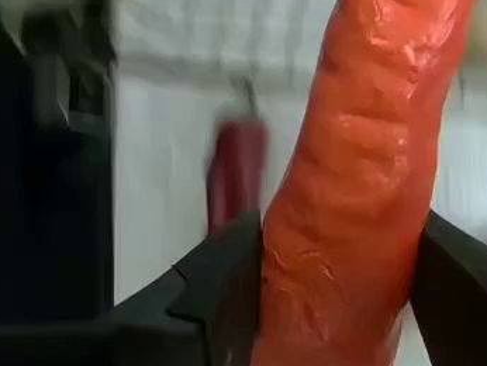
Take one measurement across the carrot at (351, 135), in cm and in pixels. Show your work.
Real size ≈ 2.8 cm
Edges: (303, 124), (437, 156)
Apparent size = √((437 − 303)² + (156 − 124)²) = 138 px
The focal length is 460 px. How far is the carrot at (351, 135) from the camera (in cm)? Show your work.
Depth = focal length × real size / apparent size = 460 × 2.8 / 138 = 9.3 cm
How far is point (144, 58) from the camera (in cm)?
35.9
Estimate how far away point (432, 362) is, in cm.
8.9
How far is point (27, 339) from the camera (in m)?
0.04
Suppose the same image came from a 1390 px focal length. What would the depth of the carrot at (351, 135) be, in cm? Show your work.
Depth = focal length × real size / apparent size = 1390 × 2.8 / 138 = 28.2 cm
